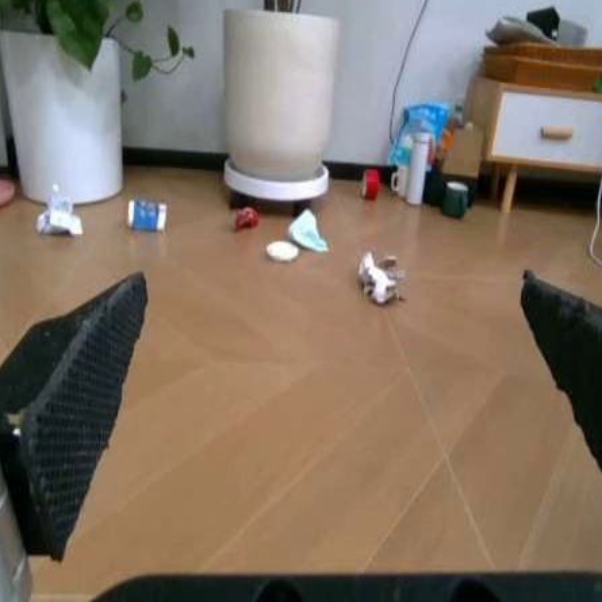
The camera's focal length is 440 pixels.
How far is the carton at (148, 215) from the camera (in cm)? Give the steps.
Real size ≈ 11.5 cm
Edge pixels: (127, 215), (165, 215)
Size in pixels = 165 - 127 = 38 px
Depth = focal length × real size / size in pixels = 440 × 11.5 / 38 = 133.2 cm
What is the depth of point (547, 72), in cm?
160.5
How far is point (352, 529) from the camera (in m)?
0.587
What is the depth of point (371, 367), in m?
0.881
